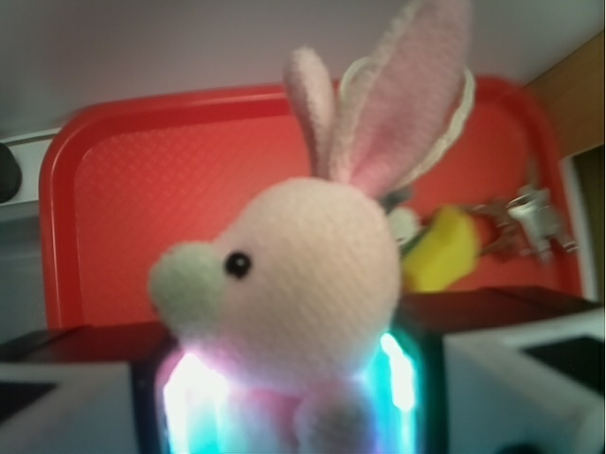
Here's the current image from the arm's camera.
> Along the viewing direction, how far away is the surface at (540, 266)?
approx. 252 millimetres
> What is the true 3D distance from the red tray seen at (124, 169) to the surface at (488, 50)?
approx. 288 millimetres
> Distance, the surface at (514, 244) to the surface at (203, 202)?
approx. 250 millimetres
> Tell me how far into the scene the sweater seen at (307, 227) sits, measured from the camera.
can't see any sweater
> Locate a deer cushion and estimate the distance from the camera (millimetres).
not in frame
